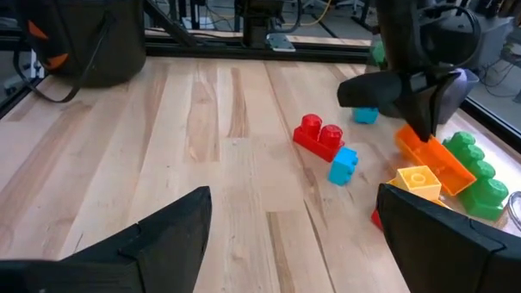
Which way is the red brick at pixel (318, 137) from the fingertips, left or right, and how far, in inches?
1.9 in right.

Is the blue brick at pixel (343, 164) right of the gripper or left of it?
Right.

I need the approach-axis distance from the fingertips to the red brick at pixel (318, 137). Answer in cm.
26.0 cm.

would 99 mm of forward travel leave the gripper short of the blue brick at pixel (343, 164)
Yep.

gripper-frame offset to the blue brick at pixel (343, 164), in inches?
2.6 in right, 2.6 in down, 7.6 in forward.

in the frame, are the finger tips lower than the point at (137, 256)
Nope.

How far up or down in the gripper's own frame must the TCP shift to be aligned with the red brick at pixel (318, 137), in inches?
2.2 in down.

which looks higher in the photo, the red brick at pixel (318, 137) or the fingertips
The red brick at pixel (318, 137).

